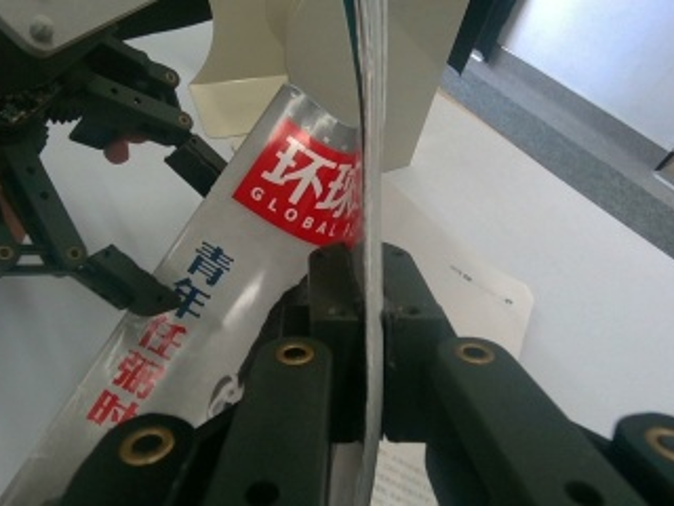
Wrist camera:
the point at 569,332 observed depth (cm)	32.5
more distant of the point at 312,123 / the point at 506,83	point at 506,83
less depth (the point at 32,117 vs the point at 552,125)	point at 32,117
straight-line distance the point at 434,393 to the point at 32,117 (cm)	17.5
